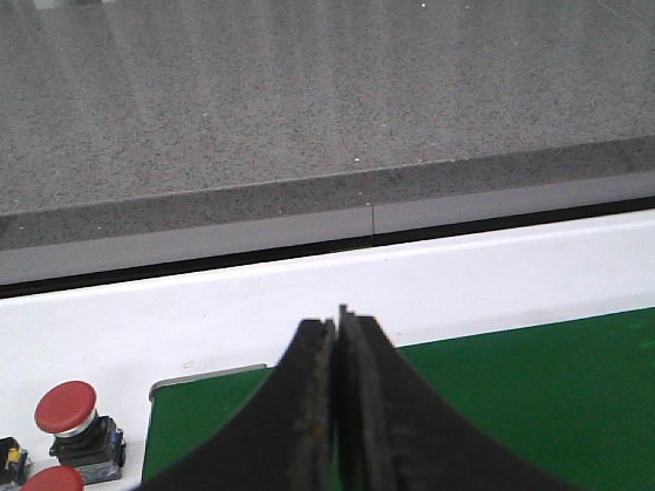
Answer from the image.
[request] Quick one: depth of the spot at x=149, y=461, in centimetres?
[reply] 35.1
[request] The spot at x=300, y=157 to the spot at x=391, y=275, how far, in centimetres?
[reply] 14.2
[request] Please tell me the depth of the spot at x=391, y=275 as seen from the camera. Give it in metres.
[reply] 0.547
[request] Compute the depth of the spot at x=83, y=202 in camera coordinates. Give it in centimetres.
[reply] 51.8
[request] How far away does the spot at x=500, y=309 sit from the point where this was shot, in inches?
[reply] 19.8
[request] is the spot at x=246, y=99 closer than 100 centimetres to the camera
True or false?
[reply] True.
